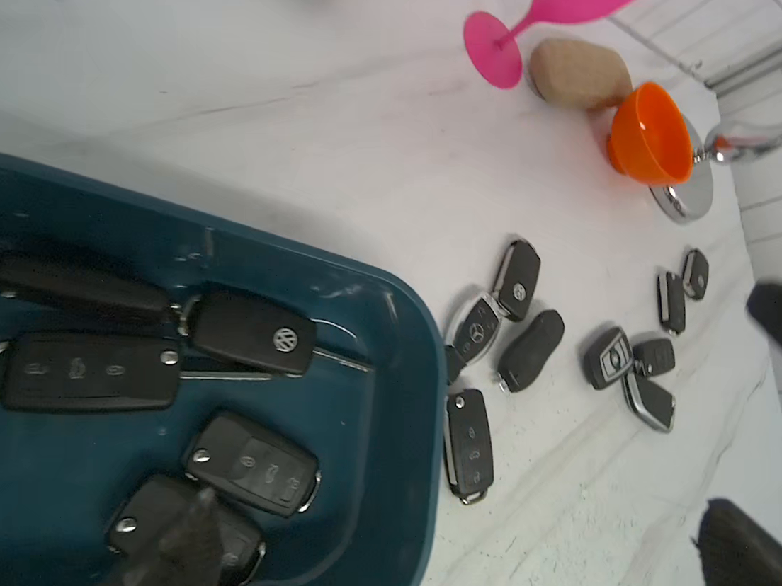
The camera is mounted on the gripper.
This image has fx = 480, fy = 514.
**How much lateral travel brings the tool tip in line with the black flip car key @ (249, 463), in centimeters?**
That's 10 centimetres left.

**Looking at the image, how far left or right of the fingertips is the VW-badged flip key @ (518, 277), in centimeters?**
About 6 centimetres right, I think.

